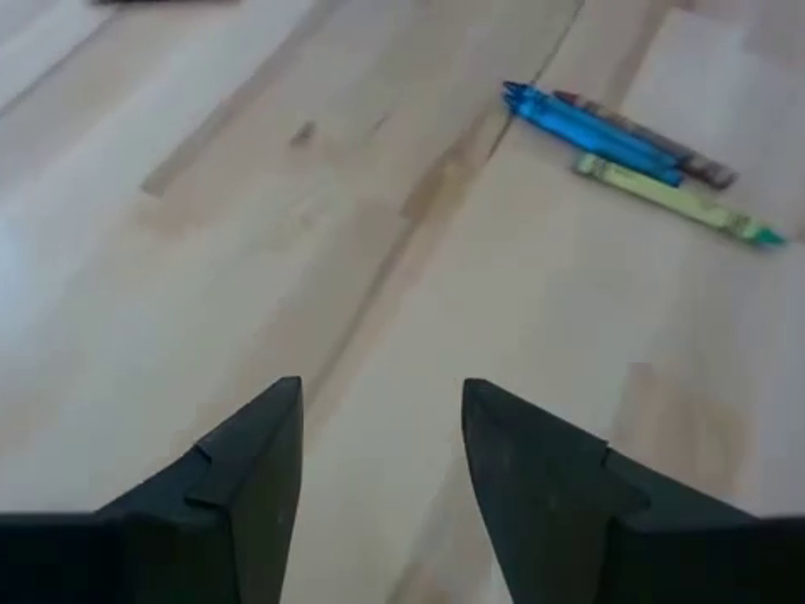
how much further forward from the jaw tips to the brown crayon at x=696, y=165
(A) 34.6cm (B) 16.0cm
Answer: B
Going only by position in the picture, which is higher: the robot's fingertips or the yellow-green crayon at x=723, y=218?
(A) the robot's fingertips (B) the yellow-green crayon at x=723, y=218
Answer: B
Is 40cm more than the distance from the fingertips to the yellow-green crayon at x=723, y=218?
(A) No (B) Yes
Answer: B
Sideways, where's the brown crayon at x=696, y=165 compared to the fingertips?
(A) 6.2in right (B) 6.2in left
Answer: A
